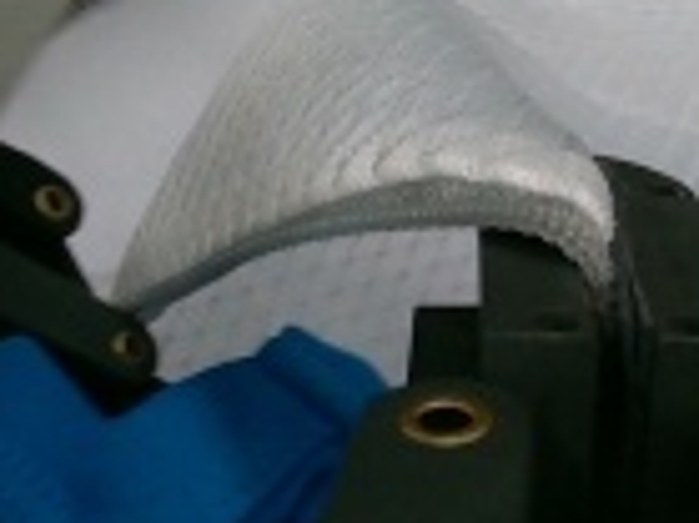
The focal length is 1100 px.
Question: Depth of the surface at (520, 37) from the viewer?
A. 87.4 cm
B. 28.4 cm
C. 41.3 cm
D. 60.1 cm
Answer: B

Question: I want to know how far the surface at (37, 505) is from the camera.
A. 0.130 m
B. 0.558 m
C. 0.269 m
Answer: A

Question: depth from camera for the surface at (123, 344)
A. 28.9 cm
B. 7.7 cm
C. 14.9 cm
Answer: C

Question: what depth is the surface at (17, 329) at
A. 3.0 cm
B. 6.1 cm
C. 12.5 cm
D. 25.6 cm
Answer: C

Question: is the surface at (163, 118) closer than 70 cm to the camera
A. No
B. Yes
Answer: B

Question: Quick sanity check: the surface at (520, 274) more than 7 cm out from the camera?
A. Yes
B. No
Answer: A

